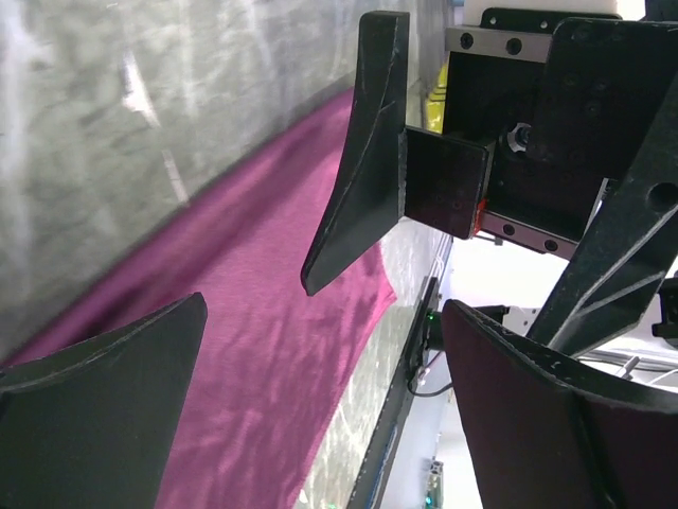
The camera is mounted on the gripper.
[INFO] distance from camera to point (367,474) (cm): 47.0
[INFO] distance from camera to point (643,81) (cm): 13.1
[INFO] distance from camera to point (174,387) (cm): 12.3
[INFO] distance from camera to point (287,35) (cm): 24.1
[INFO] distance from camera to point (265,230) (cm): 23.8
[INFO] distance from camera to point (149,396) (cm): 10.8
